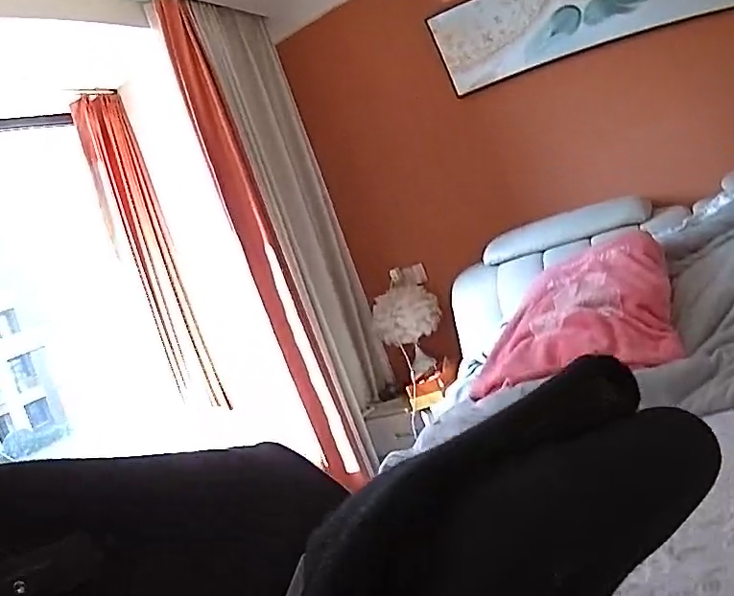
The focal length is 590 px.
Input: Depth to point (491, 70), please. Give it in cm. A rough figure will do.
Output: 216 cm
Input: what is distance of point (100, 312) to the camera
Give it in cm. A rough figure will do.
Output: 249 cm
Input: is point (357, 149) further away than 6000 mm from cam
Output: no
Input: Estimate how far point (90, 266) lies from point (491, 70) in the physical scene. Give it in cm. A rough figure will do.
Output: 190 cm
